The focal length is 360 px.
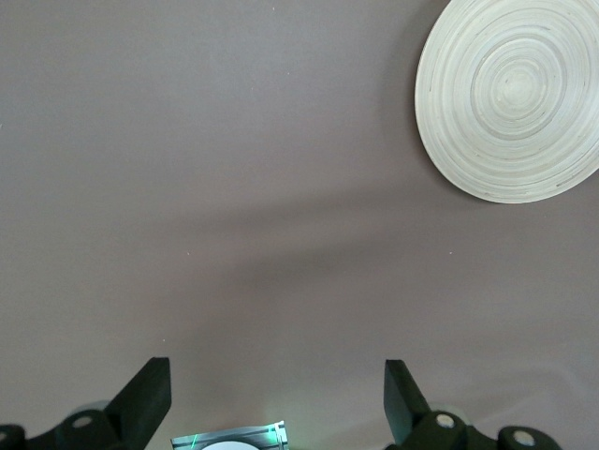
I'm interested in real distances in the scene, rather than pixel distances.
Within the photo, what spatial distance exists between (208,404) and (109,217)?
0.345 m

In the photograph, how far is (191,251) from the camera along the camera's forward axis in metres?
0.520

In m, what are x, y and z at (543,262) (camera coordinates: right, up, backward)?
(0.380, -0.053, -0.568)

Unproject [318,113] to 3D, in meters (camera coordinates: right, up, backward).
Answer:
(0.021, 0.152, -0.478)

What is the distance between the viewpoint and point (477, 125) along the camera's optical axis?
19.15 inches

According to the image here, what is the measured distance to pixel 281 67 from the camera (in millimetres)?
458

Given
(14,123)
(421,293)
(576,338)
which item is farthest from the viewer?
(576,338)

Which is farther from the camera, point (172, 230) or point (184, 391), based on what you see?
point (184, 391)

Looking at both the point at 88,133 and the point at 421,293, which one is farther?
the point at 421,293

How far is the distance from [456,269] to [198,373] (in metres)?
0.441

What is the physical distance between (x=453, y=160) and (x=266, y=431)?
538 mm

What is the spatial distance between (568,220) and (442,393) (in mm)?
349

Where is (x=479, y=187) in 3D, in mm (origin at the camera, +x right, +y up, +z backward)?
(247, 57, -503)

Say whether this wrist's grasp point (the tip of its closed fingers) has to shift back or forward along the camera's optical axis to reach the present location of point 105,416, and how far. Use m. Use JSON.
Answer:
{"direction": "back", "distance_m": 0.055}

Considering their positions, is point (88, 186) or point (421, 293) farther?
point (421, 293)

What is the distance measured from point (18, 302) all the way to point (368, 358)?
541 mm

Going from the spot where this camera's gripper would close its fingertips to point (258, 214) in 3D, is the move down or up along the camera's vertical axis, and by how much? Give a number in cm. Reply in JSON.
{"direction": "up", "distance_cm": 8.3}

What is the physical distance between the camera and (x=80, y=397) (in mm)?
582

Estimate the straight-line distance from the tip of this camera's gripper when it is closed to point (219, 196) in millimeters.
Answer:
366

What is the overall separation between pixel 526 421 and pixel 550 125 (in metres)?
0.525

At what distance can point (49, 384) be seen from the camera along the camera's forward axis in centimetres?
57.2

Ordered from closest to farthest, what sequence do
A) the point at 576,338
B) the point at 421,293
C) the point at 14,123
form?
1. the point at 14,123
2. the point at 421,293
3. the point at 576,338

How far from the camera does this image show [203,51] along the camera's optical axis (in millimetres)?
445

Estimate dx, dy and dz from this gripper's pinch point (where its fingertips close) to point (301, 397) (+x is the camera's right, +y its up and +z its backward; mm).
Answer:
(9, -221, -447)

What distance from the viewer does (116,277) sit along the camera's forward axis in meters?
0.525

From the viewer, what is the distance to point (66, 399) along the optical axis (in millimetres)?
582

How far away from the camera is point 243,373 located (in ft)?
1.934
